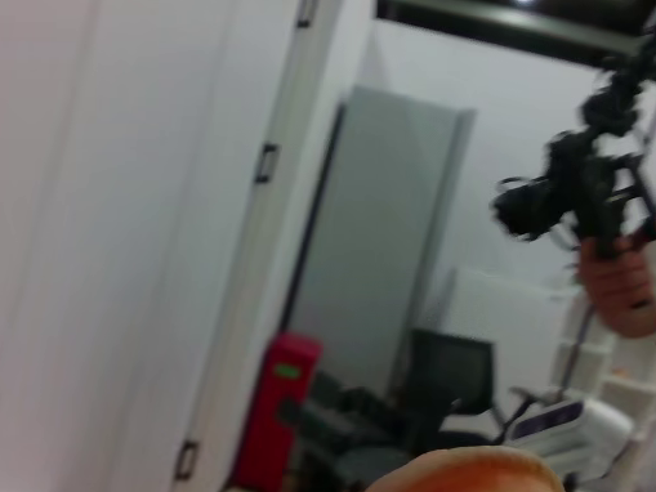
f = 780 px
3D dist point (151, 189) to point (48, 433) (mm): 274
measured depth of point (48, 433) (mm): 726
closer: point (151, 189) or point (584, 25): point (151, 189)
